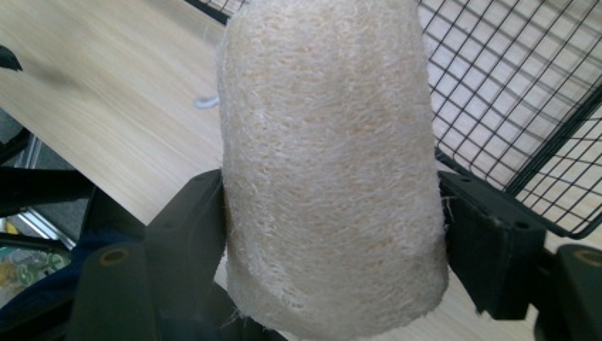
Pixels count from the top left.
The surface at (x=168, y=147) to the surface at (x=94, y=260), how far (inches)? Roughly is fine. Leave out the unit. 9
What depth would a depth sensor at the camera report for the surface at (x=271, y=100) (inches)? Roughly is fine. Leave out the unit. 3
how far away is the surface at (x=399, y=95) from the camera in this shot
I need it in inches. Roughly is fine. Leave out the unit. 3
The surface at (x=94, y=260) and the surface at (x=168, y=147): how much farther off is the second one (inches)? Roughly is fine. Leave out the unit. 9
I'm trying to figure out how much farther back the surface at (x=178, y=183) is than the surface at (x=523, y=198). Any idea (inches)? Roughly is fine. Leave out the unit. 3
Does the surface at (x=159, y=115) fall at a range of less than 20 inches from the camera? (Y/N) Y
